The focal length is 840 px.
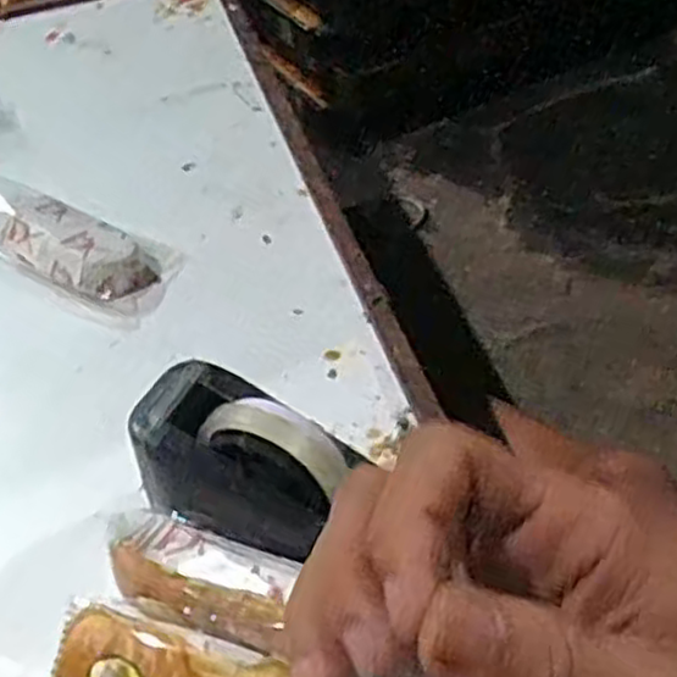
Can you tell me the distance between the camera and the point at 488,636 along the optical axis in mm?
170

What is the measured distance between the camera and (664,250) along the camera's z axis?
109.1 cm

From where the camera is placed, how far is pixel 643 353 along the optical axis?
0.969 m

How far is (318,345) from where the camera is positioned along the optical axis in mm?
652

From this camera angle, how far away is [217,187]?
2.621ft

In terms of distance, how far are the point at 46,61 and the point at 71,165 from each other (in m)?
0.247

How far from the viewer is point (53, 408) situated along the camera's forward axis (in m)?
0.639

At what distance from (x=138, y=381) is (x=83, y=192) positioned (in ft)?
0.903

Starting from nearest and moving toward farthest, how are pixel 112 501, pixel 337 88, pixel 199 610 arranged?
pixel 199 610, pixel 112 501, pixel 337 88

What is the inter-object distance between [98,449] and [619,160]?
79.1cm

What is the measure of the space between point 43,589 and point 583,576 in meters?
0.427

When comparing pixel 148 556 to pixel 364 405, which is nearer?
pixel 148 556

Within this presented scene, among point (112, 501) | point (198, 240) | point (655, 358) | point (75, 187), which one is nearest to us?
point (112, 501)

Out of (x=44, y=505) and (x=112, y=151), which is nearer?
(x=44, y=505)

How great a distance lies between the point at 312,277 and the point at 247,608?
318 mm

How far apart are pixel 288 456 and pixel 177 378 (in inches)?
3.57

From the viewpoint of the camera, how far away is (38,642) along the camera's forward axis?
1.661 ft

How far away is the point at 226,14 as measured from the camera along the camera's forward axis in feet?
3.488

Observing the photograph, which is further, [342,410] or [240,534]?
[342,410]

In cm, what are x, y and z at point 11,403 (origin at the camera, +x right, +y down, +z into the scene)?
(-24.9, 4.9, 64.4)

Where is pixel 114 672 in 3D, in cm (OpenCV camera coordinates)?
(-11.6, 17.2, 44.1)

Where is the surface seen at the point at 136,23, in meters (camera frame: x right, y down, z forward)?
(-0.257, -0.400, 1.056)

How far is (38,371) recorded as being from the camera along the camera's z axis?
66.1cm
